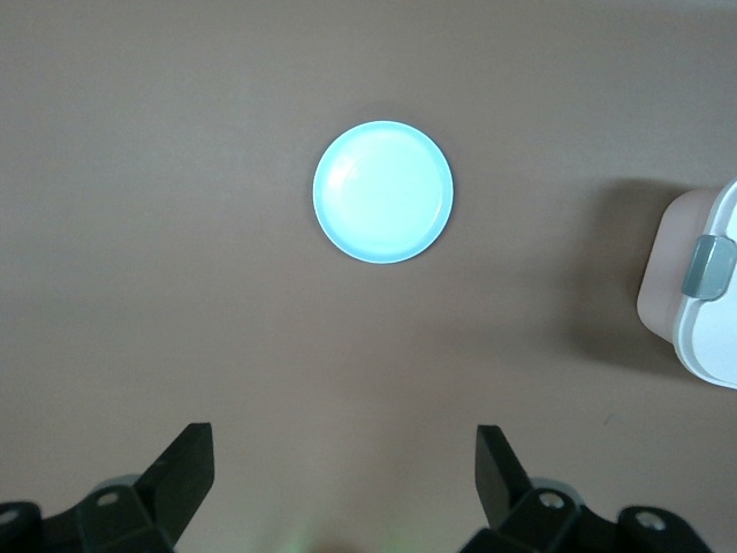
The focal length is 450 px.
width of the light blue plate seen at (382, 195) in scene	18.3 centimeters
